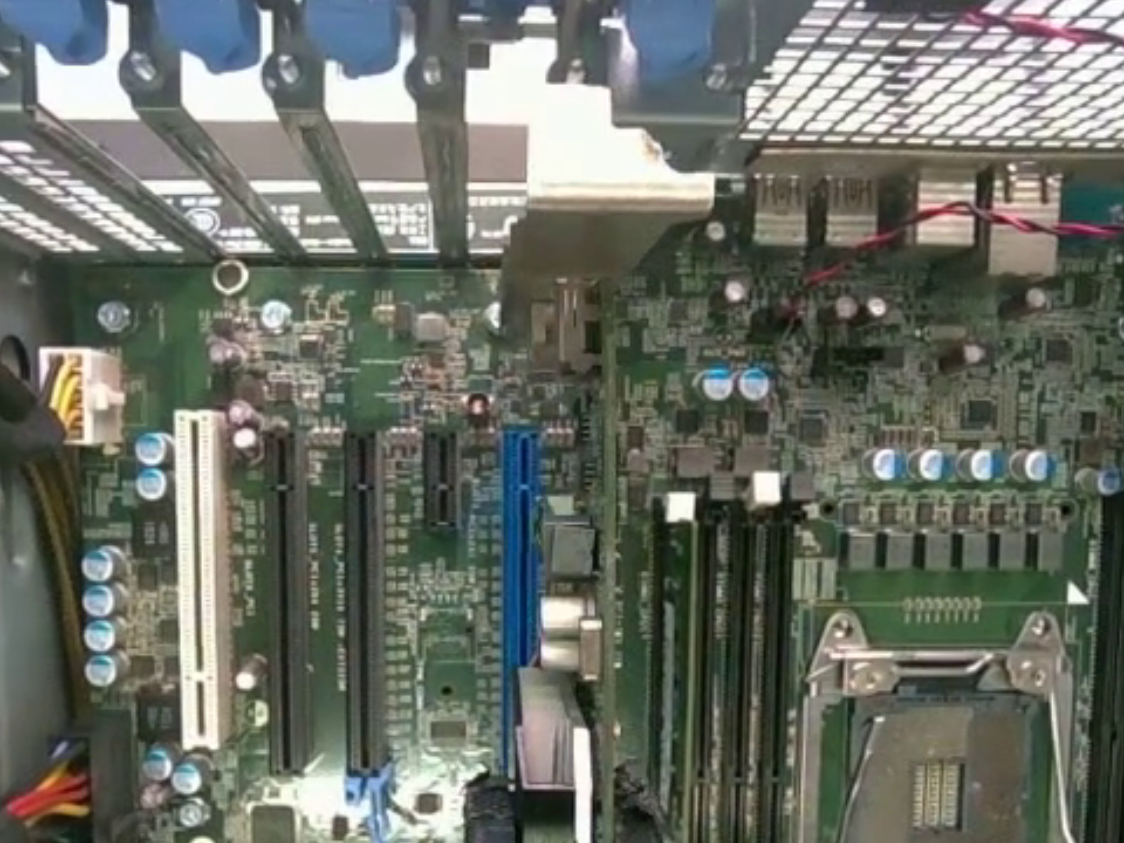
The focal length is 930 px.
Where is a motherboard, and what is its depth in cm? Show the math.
Pixel: (823, 502)
Opposite edges: (89, 572), (1100, 599)
Size in the image = sqrt((1100 - 89)^2 + (599 - 572)^2) = 1011 px
Real size ≈ 27.1 cm
Distance from the camera = focal length * real size / size in the image = 930 * 27.1 / 1011 = 24.9 cm
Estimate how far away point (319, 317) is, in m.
0.239
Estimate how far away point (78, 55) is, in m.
0.123
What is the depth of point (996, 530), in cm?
24.8
